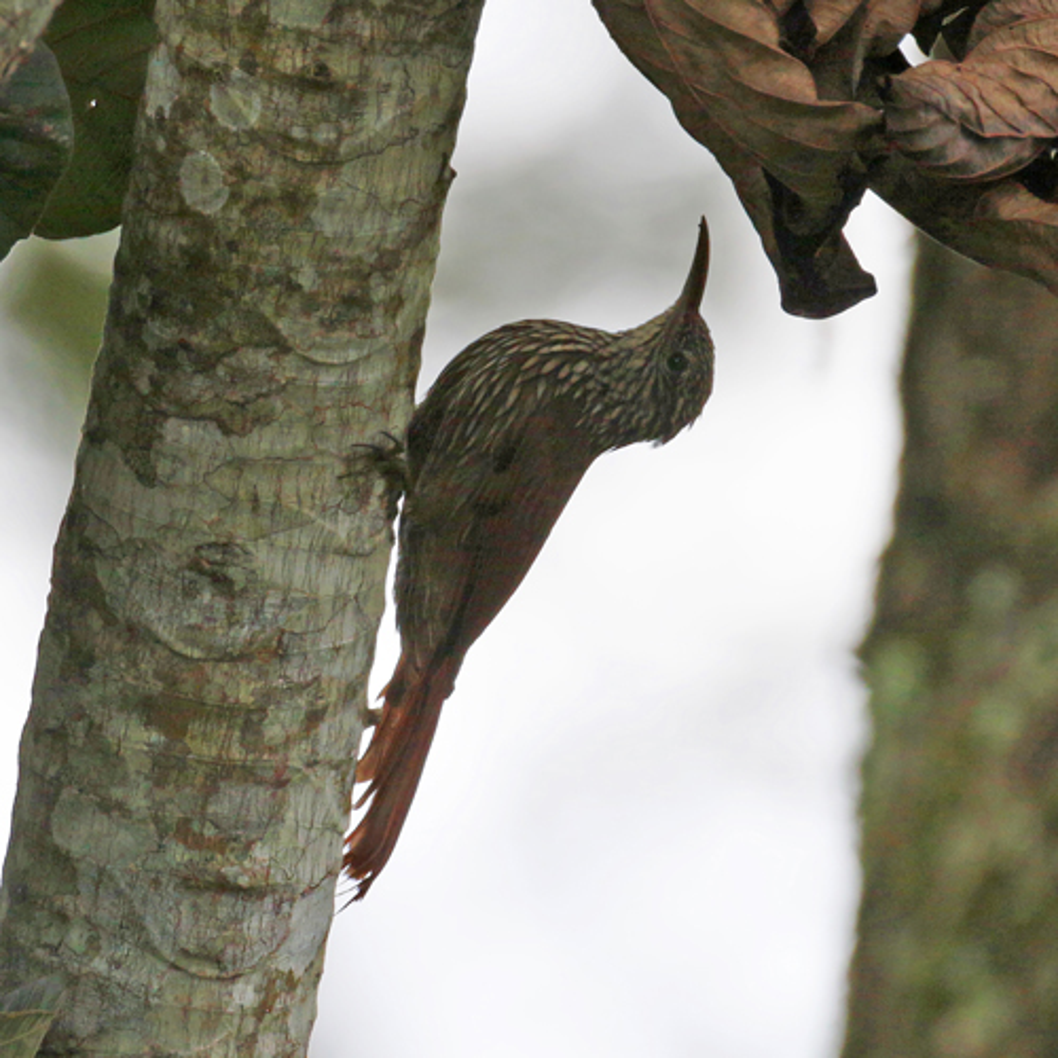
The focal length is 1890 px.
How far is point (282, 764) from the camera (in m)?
0.418
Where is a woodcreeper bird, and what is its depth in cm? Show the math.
Pixel: (508, 504)
Opposite edges: (343, 866), (705, 225)
Apparent span = √((705 − 343)² + (866 − 225)²) = 736 px
Physical span ≈ 20.5 cm
Distance = focal length × physical span ÷ apparent span = 1890 × 20.5 ÷ 736 = 52.6 cm
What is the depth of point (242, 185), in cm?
39.5
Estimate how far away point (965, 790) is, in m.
0.744
